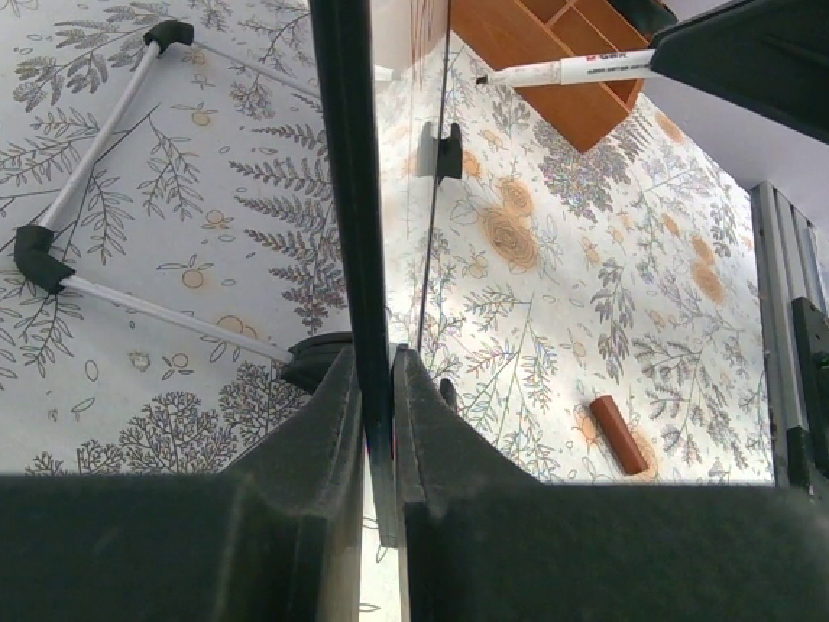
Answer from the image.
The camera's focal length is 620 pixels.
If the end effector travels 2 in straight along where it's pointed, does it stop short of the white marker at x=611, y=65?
yes
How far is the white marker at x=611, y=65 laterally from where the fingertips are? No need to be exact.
3 in to the right
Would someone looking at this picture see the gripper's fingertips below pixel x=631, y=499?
no
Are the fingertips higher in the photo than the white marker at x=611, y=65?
no
